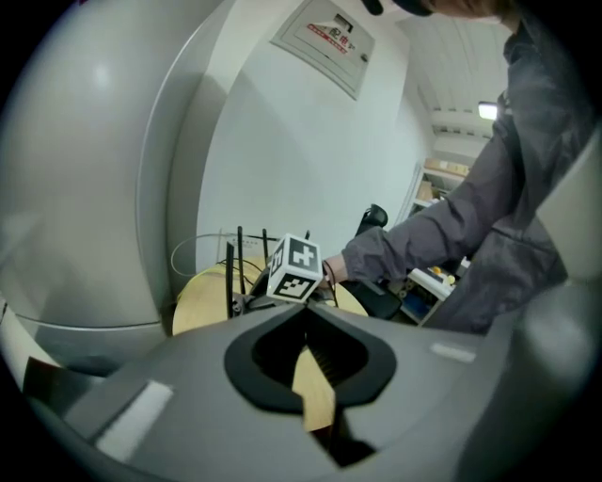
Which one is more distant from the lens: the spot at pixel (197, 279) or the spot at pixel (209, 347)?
the spot at pixel (197, 279)
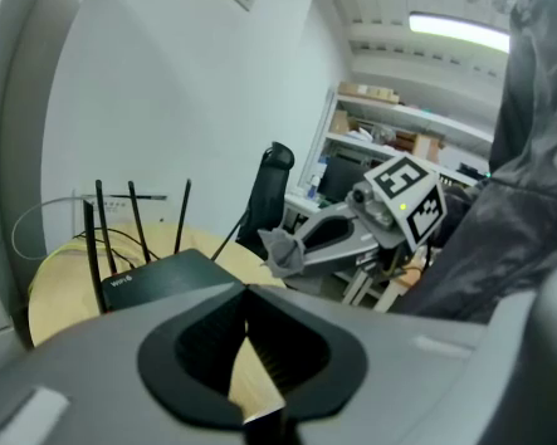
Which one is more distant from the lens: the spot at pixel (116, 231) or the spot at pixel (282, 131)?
the spot at pixel (282, 131)
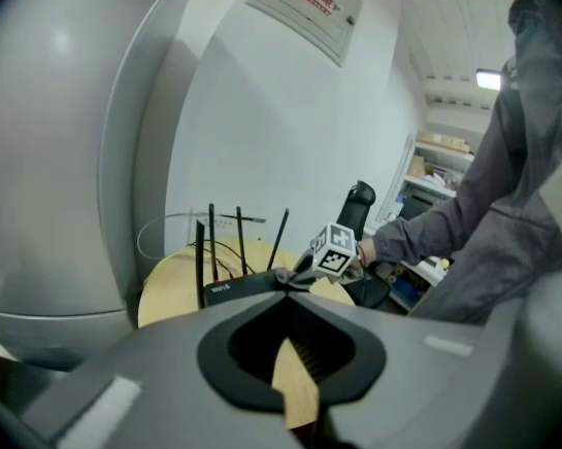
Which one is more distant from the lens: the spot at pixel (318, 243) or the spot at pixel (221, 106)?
the spot at pixel (221, 106)
